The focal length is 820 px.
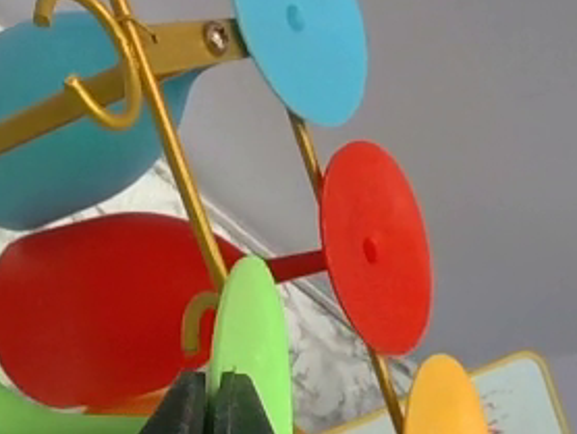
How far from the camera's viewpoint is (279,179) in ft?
2.55

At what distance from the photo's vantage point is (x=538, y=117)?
2.180ft

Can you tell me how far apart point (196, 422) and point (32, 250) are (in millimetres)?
241

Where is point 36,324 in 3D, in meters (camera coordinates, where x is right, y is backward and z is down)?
(-0.103, -0.325, 0.044)

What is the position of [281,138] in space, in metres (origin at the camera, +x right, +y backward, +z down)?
(-0.007, -0.719, -0.068)

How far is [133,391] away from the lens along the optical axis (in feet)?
1.07

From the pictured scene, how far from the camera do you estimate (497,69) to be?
2.037ft

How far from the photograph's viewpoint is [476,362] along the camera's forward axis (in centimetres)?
112.7

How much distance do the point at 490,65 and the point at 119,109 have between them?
42.2cm

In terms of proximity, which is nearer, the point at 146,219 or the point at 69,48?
the point at 69,48

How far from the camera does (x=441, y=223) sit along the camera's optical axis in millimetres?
815

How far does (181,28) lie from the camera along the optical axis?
218 mm

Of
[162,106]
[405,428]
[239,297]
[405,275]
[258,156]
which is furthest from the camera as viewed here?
[258,156]

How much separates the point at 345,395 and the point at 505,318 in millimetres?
222

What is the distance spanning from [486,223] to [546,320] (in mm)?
251

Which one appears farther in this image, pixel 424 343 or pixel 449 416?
pixel 424 343

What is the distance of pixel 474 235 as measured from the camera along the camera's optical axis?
83.4 cm

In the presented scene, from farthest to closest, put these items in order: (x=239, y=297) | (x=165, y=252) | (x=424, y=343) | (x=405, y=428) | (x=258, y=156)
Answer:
1. (x=424, y=343)
2. (x=258, y=156)
3. (x=165, y=252)
4. (x=405, y=428)
5. (x=239, y=297)

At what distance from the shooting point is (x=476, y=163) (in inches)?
28.57

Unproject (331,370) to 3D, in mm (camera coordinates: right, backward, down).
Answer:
(49, -927, 177)

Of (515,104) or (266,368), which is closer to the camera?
(266,368)

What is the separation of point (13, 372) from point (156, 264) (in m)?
0.08

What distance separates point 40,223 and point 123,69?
0.519 feet
